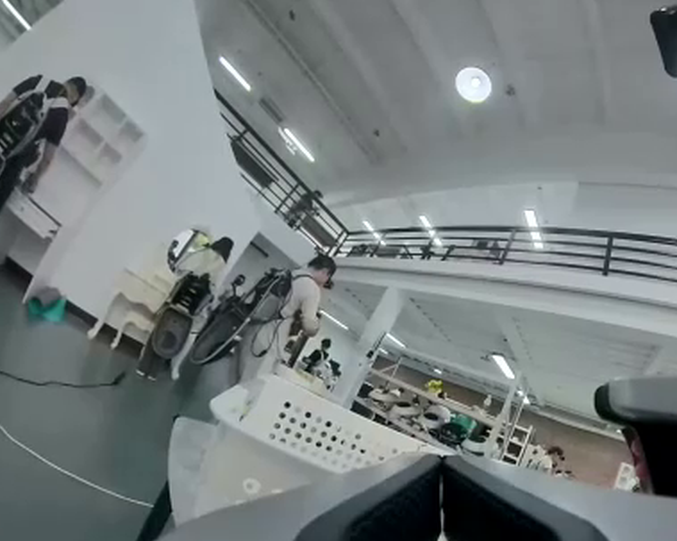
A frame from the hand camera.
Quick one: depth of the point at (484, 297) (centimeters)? 273.9 centimeters
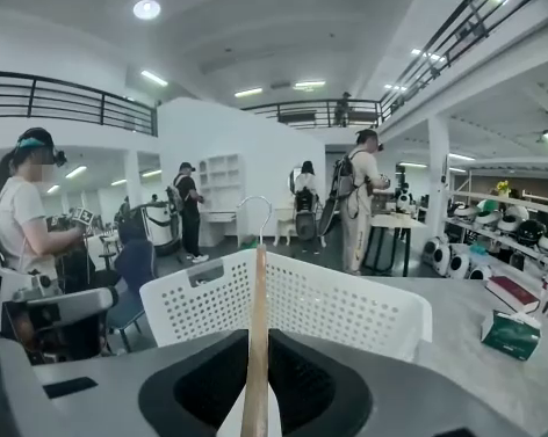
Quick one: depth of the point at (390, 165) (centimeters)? 536.4 centimeters
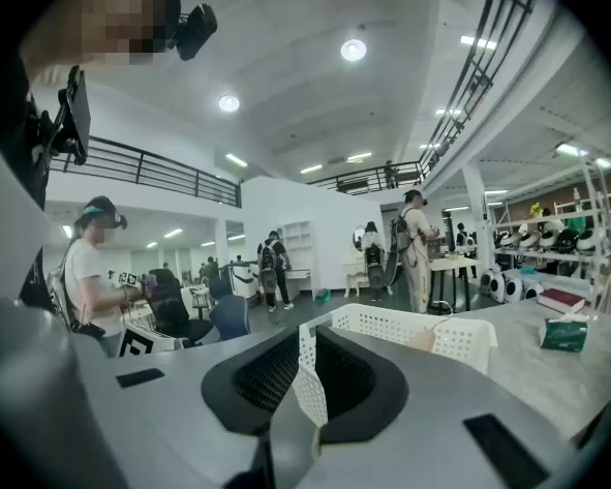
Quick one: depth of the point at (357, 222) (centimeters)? 354.4 centimeters
